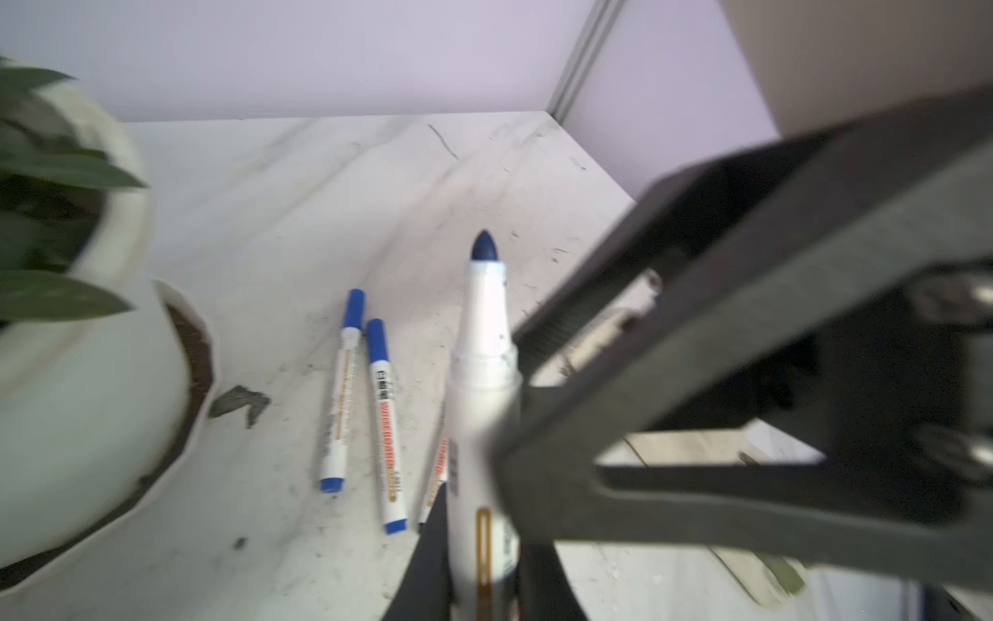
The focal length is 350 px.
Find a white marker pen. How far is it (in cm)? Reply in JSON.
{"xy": [339, 417], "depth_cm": 22.2}
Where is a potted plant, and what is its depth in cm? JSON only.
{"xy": [94, 373], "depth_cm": 11.7}
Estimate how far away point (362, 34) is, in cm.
38.6
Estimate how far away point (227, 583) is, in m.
0.174
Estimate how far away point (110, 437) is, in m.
0.142
